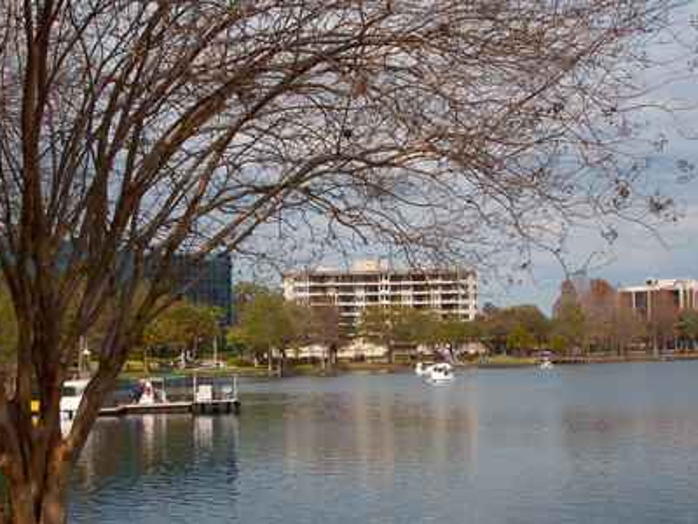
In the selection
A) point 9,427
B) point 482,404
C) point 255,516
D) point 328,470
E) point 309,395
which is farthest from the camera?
point 309,395

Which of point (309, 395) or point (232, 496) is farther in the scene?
point (309, 395)

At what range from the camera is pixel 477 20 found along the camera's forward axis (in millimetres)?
7316

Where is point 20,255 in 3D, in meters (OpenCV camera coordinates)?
(-2.76, -0.05, 7.40)

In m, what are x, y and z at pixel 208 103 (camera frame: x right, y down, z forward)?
(-1.29, -1.45, 8.09)

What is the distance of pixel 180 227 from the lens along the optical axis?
7.90m

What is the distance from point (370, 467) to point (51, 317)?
722 inches

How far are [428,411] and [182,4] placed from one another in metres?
36.9

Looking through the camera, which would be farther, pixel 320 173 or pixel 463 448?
pixel 463 448

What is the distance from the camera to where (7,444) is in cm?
722

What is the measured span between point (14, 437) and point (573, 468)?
18925 mm

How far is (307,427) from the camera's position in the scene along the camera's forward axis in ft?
119

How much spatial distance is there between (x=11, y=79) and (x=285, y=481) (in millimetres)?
14903

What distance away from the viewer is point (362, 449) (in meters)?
28.5

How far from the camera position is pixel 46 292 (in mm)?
7481

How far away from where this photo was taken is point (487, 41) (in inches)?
281

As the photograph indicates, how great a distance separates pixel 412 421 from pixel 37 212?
31839 millimetres

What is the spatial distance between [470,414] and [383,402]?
1029cm

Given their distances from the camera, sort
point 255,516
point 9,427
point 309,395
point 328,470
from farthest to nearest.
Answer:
1. point 309,395
2. point 328,470
3. point 255,516
4. point 9,427

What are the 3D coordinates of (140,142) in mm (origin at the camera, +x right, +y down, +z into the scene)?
(-2225, -1276, 9395)

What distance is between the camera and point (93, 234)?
28.3ft

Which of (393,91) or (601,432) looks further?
(601,432)

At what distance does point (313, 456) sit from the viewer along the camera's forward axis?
27234mm
